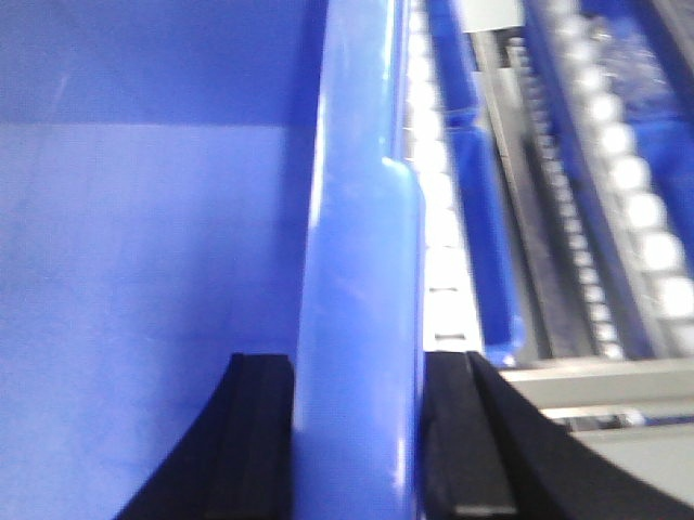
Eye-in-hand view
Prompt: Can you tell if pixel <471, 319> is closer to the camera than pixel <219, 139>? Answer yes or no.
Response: No

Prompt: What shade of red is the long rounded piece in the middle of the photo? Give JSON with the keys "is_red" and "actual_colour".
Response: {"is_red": false, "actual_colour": "blue"}

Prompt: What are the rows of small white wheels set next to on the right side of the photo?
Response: Next to grey metal rails

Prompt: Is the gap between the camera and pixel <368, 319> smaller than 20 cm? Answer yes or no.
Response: Yes

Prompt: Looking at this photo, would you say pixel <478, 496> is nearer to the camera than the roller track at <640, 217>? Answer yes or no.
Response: Yes

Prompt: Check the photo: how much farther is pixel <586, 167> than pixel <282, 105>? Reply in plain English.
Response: Close to 14.9 cm.

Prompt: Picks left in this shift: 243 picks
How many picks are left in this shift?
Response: There are 243 picks left in this shift.

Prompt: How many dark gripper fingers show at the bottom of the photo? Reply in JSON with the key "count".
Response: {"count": 2}

